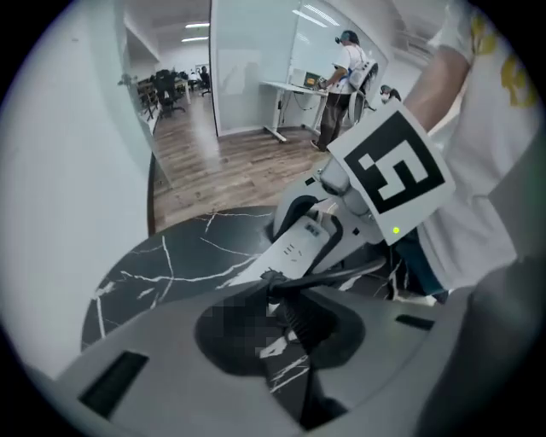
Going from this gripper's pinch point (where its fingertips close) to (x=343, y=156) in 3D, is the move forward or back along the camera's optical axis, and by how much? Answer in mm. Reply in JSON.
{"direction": "back", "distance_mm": 23}

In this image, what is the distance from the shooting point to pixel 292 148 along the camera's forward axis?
1.729m

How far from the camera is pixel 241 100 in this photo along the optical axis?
135.5 cm

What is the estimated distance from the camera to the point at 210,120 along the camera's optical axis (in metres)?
1.902

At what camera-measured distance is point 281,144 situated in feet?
5.681

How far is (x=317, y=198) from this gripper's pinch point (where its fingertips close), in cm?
9.1

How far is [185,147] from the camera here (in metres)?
1.436

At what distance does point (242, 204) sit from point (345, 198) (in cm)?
107.3

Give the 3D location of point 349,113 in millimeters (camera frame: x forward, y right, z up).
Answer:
(1283, 1025, 1403)

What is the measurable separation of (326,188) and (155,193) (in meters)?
1.558

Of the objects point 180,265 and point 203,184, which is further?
point 203,184

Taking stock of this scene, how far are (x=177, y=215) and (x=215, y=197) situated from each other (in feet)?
1.213

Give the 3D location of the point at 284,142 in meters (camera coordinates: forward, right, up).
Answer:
(1.773, 0.179, 1.146)

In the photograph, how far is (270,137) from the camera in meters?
1.795

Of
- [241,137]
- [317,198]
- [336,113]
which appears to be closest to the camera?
[317,198]

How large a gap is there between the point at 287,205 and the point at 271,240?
6.8 centimetres

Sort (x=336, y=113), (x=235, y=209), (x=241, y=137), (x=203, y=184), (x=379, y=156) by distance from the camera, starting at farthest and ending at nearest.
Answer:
(x=241, y=137) → (x=336, y=113) → (x=203, y=184) → (x=235, y=209) → (x=379, y=156)

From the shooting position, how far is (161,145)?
4.649 feet

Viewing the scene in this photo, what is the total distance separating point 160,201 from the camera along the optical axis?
100.0 centimetres

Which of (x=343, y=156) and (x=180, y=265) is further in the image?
(x=180, y=265)

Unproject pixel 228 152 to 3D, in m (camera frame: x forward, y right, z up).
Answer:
(1.471, -0.560, 0.839)

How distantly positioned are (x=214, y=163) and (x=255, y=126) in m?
1.035

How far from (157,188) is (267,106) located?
1.866 metres

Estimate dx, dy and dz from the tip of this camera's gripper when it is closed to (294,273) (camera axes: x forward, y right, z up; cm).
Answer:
(4.2, 2.0, -1.5)

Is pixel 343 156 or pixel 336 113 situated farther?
pixel 336 113

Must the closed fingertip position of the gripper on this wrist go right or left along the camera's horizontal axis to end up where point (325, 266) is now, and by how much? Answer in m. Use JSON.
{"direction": "right", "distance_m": 0.058}

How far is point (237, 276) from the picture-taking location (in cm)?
16.6
